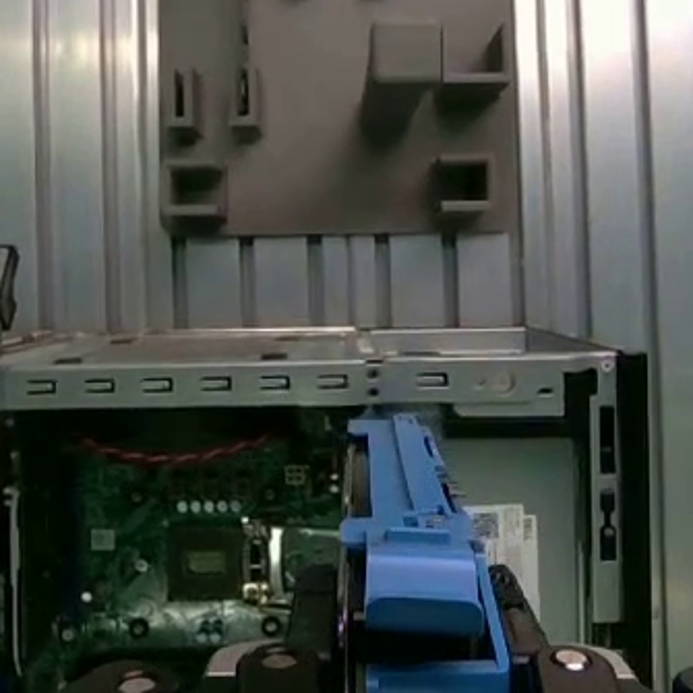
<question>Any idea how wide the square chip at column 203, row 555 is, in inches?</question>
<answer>1.6 inches.</answer>
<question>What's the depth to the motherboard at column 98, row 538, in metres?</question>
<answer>0.457 metres.</answer>
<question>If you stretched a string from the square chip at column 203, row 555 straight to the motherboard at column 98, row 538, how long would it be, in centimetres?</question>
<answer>6.0 centimetres.</answer>
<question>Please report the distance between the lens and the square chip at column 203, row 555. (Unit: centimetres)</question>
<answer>45.7 centimetres.</answer>
